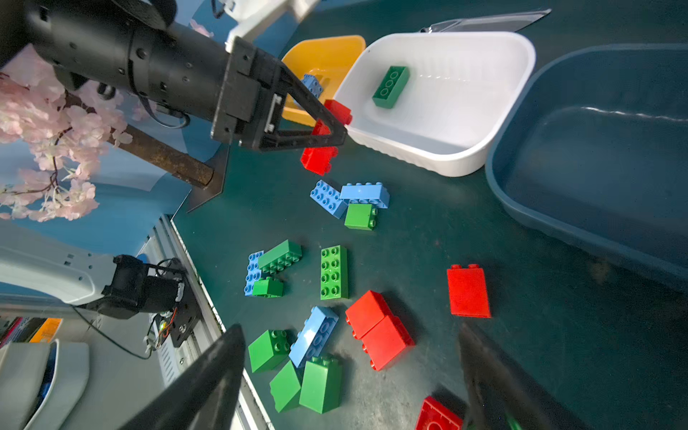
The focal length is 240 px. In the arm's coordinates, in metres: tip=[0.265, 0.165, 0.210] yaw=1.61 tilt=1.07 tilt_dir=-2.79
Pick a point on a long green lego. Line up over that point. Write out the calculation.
Long green lego: at (391, 87)
Spot straight below the gripper: (438, 340)
Offset right in the picture ≈ -0.005 m
Offset up in the picture ≈ 0.334 m
Picture right, in the arm's axes = (cos(yaw), sin(yaw)) = (cos(1.61), sin(1.61)) = (-0.039, 0.999)
Picture up, in the arm's axes = (-sin(yaw), cos(yaw)) = (-0.999, -0.039)
Move = offset right × picture right + offset up × picture up = -0.005 × (-0.039, 0.999) + 0.334 × (-0.999, -0.039) = (-0.333, -0.018) m
New position = tip + move = (0.265, 0.165) + (-0.333, -0.018) = (-0.068, 0.147) m
Distance to move = √((-0.333)² + (-0.018)²) = 0.333 m
Lined up before the move (within 0.02 m)? 0.333 ≥ 0.02, so no
